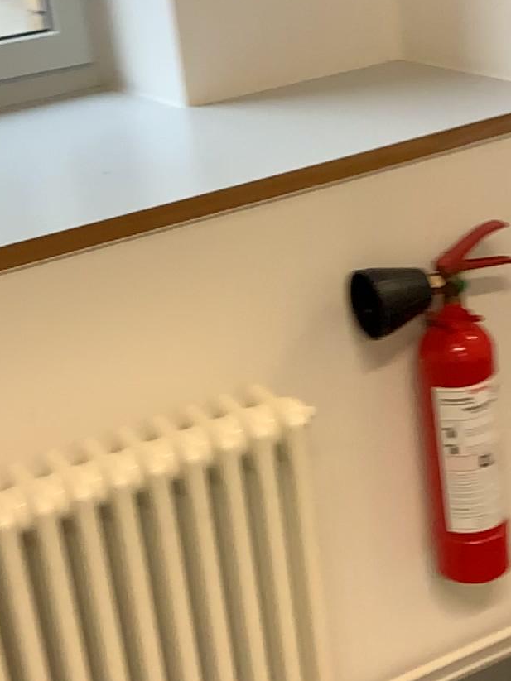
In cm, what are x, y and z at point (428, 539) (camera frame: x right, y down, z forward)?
(25, 29, 193)

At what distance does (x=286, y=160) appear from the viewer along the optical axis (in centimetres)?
171

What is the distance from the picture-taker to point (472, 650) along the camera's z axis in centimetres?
210

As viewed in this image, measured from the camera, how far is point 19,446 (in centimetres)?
163

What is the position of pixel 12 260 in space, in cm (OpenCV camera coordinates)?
(-28, -9, 154)

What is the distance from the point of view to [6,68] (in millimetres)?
2229

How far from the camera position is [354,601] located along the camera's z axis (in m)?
1.96

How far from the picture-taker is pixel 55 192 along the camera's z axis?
1698mm

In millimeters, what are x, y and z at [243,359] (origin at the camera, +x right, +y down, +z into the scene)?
(-17, 25, 1737)

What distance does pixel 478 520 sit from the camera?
74.1 inches

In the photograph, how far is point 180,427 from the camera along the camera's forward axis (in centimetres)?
160

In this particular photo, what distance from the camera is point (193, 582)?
1643 millimetres
